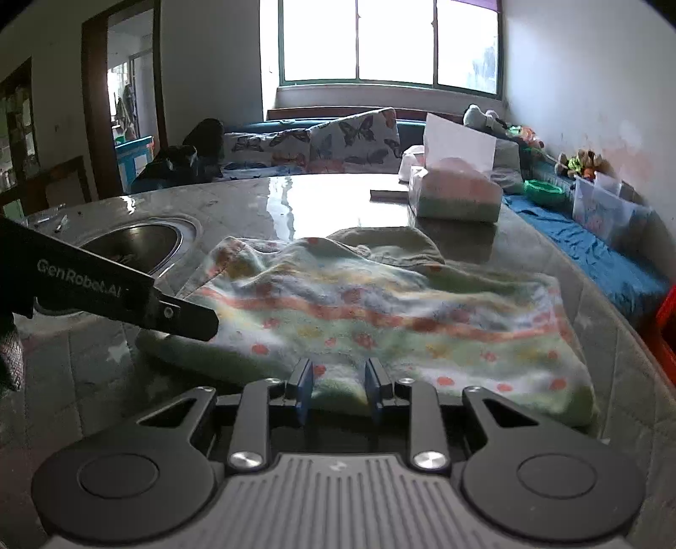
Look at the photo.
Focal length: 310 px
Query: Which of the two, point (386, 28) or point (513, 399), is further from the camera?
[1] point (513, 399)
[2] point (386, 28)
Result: [2] point (386, 28)
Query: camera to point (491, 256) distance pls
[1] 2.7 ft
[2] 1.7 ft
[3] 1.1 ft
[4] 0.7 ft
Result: [3] 1.1 ft
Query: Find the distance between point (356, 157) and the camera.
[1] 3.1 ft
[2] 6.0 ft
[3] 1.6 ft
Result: [2] 6.0 ft
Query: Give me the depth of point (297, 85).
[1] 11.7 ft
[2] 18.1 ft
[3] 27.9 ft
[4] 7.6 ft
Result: [4] 7.6 ft
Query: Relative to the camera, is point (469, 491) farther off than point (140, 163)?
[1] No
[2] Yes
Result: [1] No
